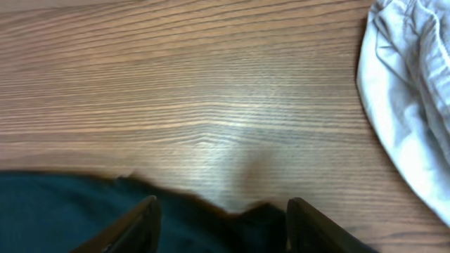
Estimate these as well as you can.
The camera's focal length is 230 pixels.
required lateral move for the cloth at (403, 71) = Right
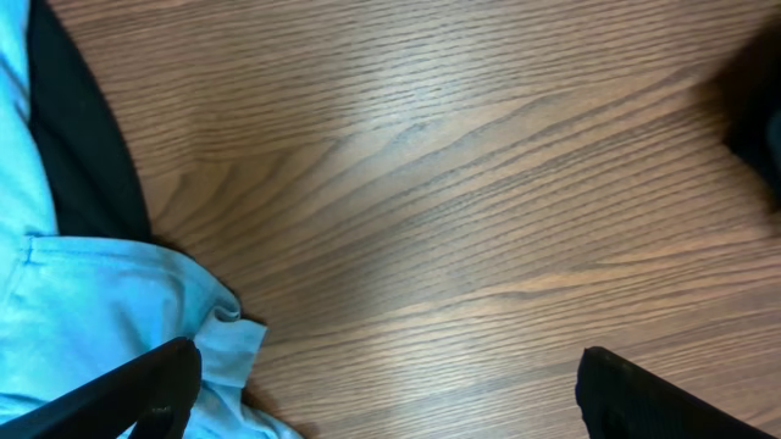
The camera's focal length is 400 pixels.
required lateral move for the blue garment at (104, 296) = Left
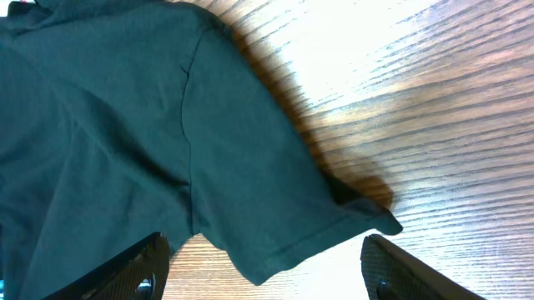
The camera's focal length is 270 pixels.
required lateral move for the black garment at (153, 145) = Left
